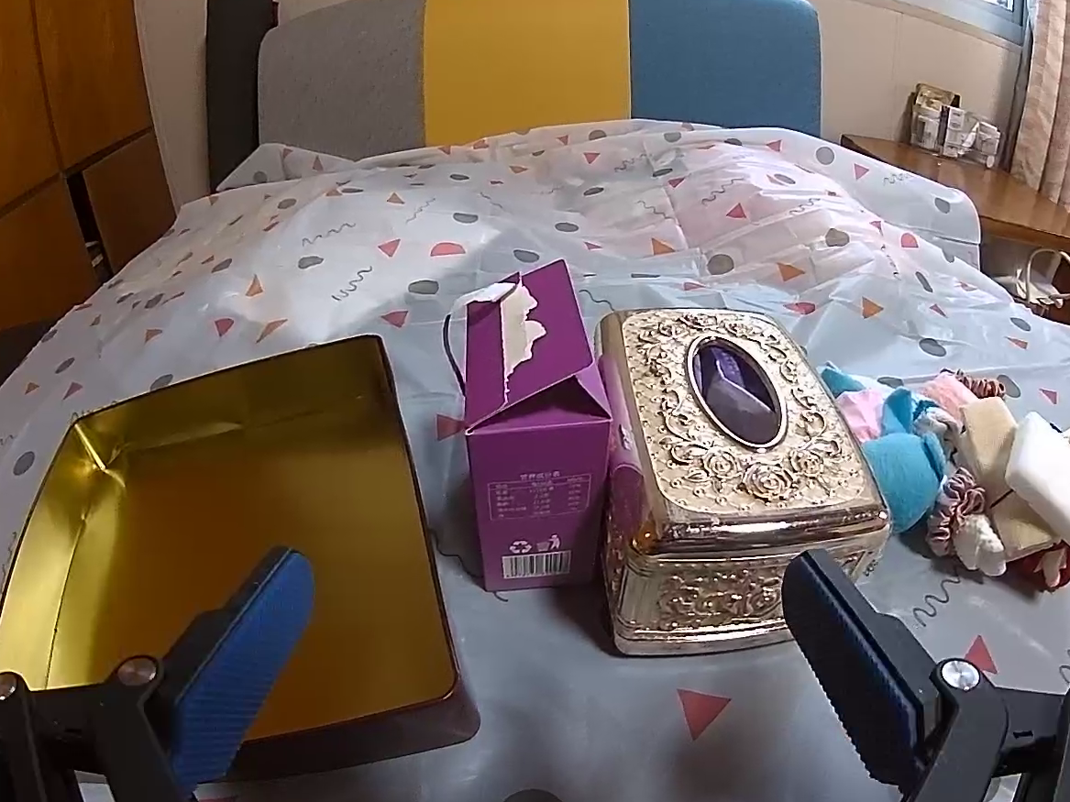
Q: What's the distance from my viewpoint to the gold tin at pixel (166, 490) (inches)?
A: Approximately 13.3 in
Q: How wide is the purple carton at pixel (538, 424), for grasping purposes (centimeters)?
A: Approximately 5.7 cm
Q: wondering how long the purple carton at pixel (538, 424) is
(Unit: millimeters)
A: Approximately 158 mm
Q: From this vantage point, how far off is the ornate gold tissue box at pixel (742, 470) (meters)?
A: Approximately 0.216 m
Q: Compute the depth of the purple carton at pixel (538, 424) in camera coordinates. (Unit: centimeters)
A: Approximately 21.8 cm
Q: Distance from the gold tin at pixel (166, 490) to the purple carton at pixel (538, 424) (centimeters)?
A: Approximately 30.7 cm
